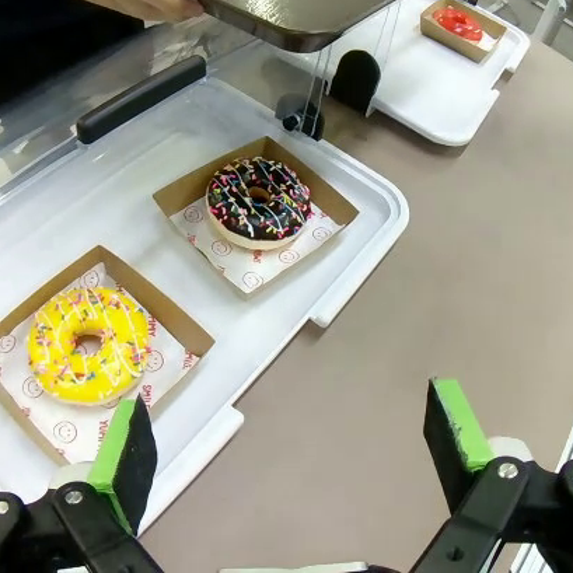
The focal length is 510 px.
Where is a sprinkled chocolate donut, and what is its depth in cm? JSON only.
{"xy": [257, 198], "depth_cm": 44.9}
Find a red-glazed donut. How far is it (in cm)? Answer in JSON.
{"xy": [453, 20], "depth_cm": 74.8}
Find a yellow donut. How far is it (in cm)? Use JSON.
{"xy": [76, 377], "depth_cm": 33.1}
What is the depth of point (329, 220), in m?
0.474
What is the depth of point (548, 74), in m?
0.780
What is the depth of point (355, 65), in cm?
57.0
